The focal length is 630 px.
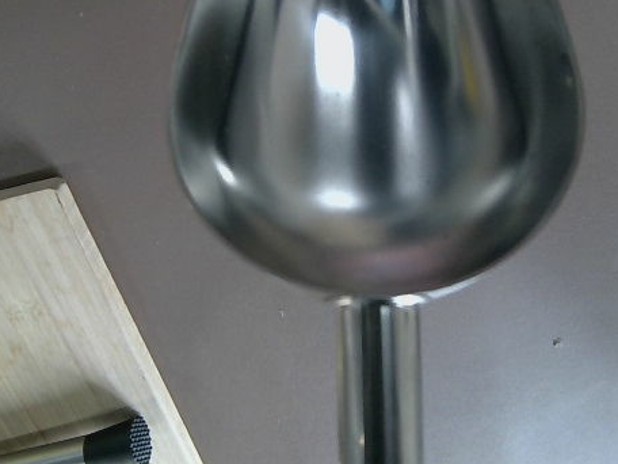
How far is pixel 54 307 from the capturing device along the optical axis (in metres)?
0.377

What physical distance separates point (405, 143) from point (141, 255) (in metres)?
0.290

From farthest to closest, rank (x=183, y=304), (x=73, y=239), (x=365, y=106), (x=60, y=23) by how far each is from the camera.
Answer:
(x=183, y=304) → (x=73, y=239) → (x=60, y=23) → (x=365, y=106)

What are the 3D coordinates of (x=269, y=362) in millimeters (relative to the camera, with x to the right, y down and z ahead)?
(-27, 89, 428)

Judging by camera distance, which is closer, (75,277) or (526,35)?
(526,35)

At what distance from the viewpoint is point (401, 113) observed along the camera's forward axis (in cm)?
11.8

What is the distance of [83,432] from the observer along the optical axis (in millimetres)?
426

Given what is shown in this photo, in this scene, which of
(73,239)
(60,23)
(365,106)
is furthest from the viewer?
(73,239)

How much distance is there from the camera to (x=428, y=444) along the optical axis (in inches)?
18.79

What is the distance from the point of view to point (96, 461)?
0.404 metres

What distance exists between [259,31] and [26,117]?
256 millimetres

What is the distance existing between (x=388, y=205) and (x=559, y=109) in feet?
0.161

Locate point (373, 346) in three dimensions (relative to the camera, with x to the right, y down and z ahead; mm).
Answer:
(11, 20, 110)

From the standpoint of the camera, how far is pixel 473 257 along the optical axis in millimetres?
128

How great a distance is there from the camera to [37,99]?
13.06 inches

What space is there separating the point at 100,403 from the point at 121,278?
9.0 centimetres

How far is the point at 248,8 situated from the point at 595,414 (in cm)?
45.3

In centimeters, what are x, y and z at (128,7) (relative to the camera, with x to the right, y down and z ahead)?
(-9.0, -11.2, 31.2)

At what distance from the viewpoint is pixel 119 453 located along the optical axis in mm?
402

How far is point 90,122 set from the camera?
34.0cm

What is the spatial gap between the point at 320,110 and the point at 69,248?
27.8 cm

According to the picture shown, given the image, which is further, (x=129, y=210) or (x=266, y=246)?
(x=129, y=210)

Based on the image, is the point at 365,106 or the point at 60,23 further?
the point at 60,23
